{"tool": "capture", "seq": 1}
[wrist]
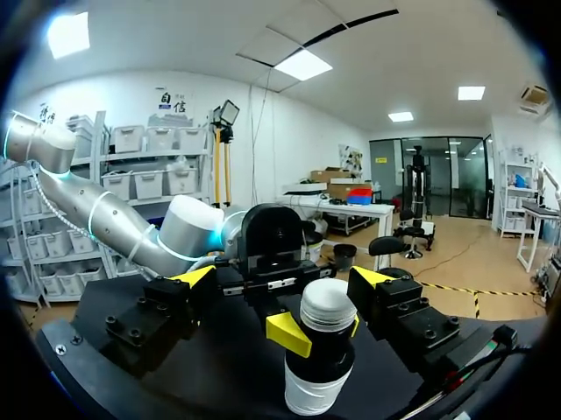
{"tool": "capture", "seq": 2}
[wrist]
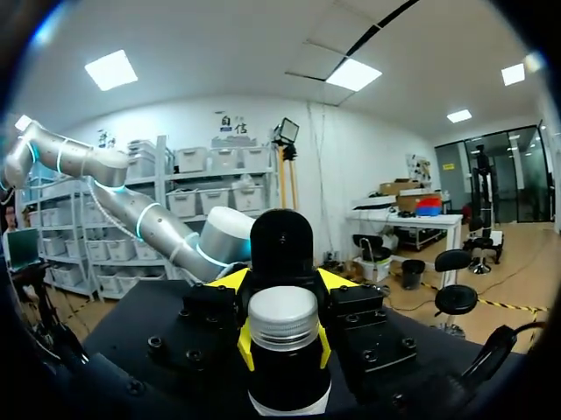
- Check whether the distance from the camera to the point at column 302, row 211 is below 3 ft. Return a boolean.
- false
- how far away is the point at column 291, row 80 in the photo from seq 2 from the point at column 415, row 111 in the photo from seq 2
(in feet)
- 8.0 ft
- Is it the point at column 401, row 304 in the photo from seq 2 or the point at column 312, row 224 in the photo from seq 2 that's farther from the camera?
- the point at column 312, row 224 in the photo from seq 2
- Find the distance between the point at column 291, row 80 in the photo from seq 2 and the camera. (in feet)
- 6.4 ft
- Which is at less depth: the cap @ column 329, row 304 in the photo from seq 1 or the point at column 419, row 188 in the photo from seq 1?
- the cap @ column 329, row 304 in the photo from seq 1
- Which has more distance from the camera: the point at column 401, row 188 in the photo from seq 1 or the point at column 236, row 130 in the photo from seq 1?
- the point at column 401, row 188 in the photo from seq 1
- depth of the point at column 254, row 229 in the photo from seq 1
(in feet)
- 0.6 ft
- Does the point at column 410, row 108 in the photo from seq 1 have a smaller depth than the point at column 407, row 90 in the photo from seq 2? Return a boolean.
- false
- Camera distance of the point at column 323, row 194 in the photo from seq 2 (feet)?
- 8.2 ft
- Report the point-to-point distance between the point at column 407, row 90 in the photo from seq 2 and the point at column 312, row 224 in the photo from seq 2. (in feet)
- 8.4 ft
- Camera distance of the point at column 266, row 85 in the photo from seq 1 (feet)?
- 7.7 ft
